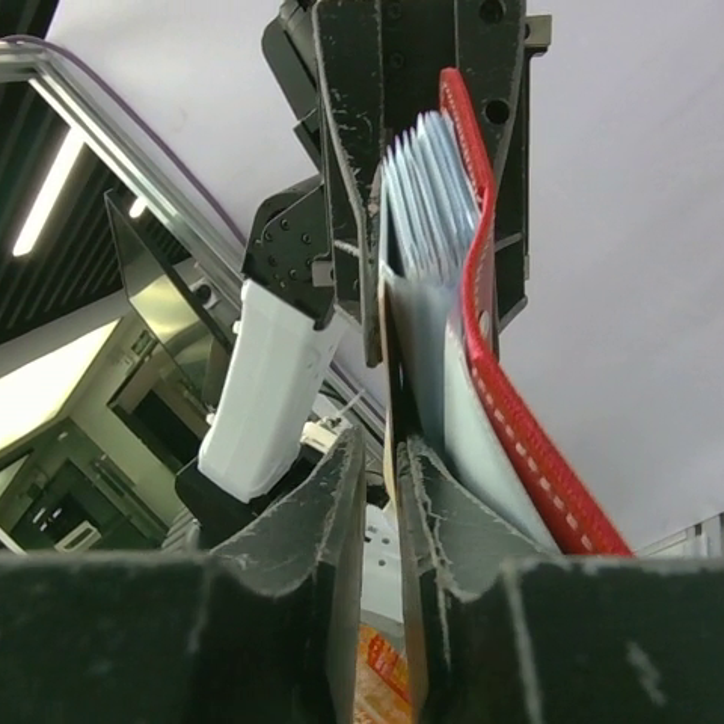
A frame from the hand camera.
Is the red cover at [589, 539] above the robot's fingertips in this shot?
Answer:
No.
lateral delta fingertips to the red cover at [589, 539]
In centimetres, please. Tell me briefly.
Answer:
Roughly 3.0cm right for the red cover at [589, 539].
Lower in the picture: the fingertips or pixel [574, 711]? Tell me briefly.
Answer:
Pixel [574, 711] is lower in the picture.
